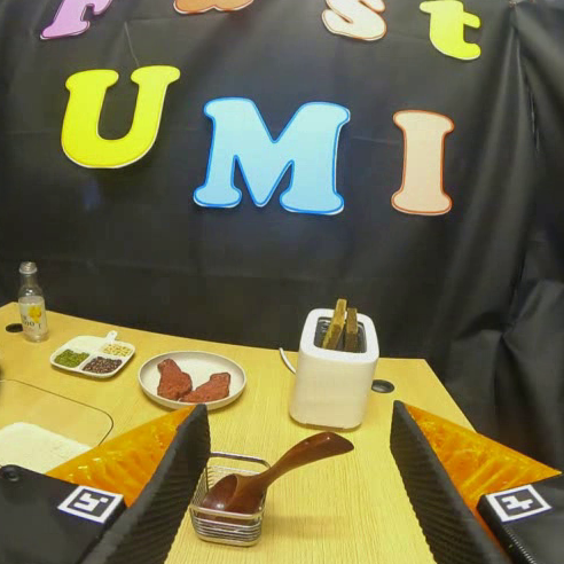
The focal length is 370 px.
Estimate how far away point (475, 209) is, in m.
0.871
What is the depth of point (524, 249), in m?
0.856
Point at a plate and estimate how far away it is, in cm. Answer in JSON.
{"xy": [198, 371], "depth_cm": 67.1}
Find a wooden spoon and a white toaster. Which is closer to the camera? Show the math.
Wooden spoon: at (269, 477), depth ≈ 25.5 cm
White toaster: at (334, 385), depth ≈ 51.0 cm
Comparison: 25.5 < 51.0
Closer: wooden spoon
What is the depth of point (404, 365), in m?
0.787
